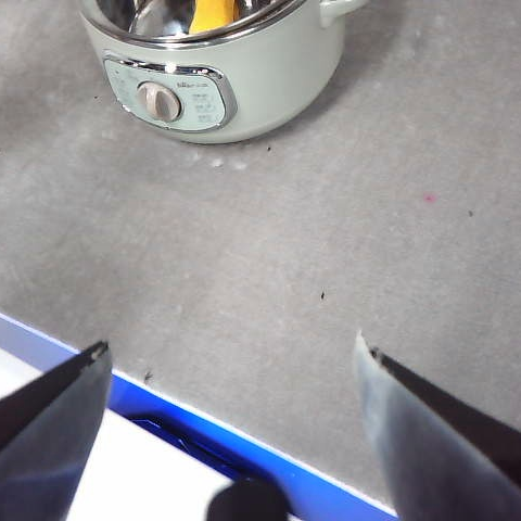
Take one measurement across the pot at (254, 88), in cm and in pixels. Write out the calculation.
Actual size ≈ 21.3 cm
Edges: (105, 72), (334, 72)
Size in the image = 334 - 105 = 229 px
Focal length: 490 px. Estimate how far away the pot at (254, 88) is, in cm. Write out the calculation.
Distance = focal length · actual size / size in the image = 490 · 21.3 / 229 = 45.6 cm
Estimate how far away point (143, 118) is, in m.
0.451
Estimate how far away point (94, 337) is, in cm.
43.1
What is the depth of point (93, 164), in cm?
51.1
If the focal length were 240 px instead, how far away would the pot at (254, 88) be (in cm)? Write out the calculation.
Distance = focal length · actual size / size in the image = 240 · 21.3 / 229 = 22.3 cm
